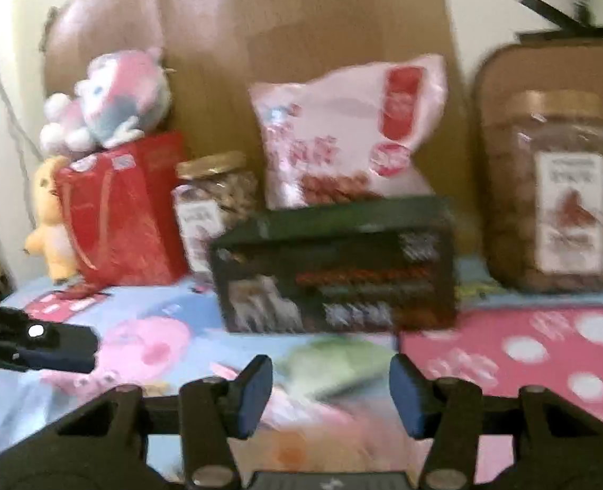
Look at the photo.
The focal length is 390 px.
[request] Say whether the spot at pixel (359, 145) is located less than 65 centimeters from the camera that shot this.
[reply] yes
[request] Is it the case that the dark box seen at (333, 270) lies farther from the camera than the spot at pixel (131, 195)?
[reply] no
[request] How far from the spot at pixel (131, 195) is the dark box seen at (333, 270)? A rough figure will do.
[reply] The distance is about 31 centimeters.
[request] Tell me if the spot at pixel (56, 120) is farther away than the spot at pixel (228, 304).
[reply] yes
[request] Tell me which of the spot at pixel (173, 148) and the spot at pixel (263, 295) sits nearer to the lens.
[reply] The spot at pixel (263, 295), by the look of it.
[request] How far back from the lens is the spot at pixel (212, 422)? A rough figure will do.
[reply] Around 7 centimeters.
